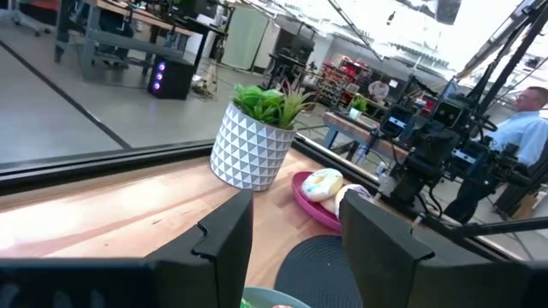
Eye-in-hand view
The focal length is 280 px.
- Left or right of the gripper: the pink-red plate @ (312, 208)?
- right
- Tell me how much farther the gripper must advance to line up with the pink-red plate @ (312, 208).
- 34.5 centimeters
